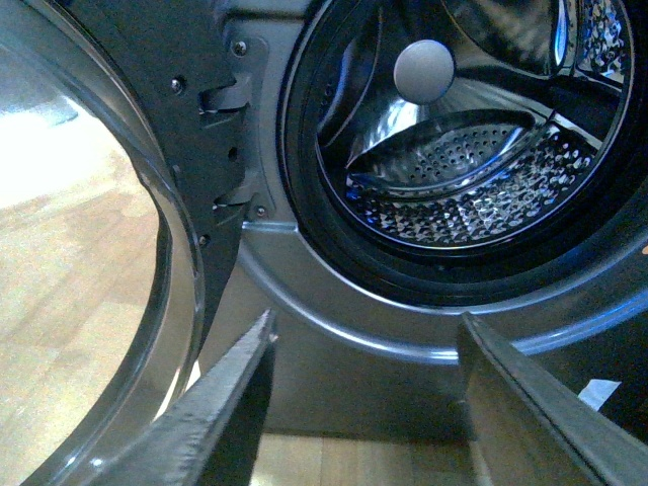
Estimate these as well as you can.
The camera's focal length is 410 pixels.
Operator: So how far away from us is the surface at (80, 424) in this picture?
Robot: Roughly 28.9 centimeters
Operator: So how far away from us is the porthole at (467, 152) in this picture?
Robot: Roughly 81.7 centimeters
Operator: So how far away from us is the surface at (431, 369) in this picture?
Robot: Roughly 51.9 centimeters
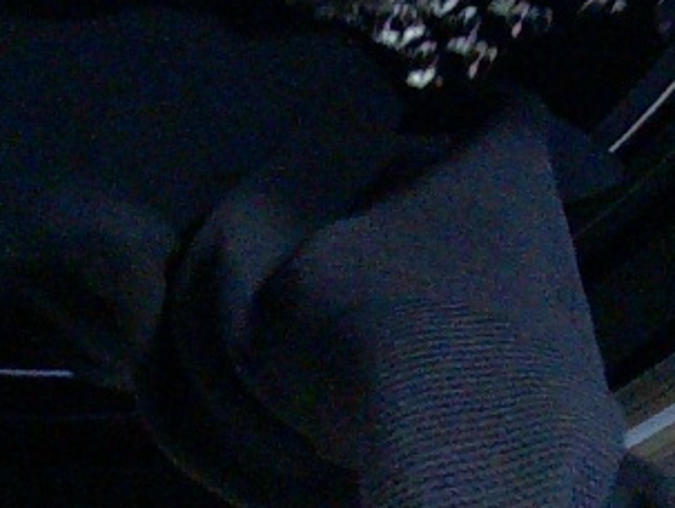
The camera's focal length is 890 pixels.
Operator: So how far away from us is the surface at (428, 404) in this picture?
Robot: Roughly 7.9 centimeters
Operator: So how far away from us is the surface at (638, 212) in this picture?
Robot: Roughly 35.5 centimeters
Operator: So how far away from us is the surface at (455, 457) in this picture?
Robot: Roughly 7.5 centimeters
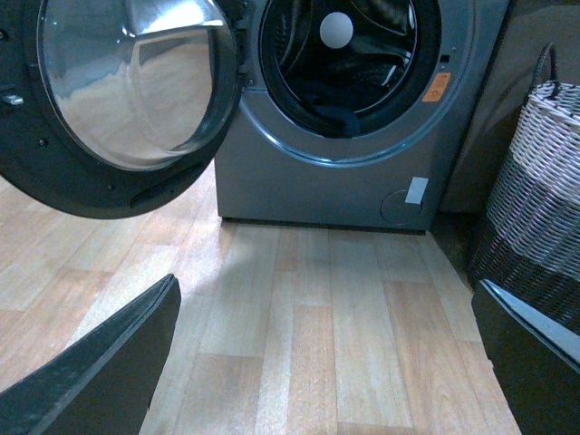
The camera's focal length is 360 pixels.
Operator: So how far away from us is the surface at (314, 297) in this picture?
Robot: Roughly 84.7 centimeters
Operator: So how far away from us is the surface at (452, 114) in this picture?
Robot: Roughly 85.5 centimeters
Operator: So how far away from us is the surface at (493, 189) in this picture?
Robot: Roughly 91.5 centimeters
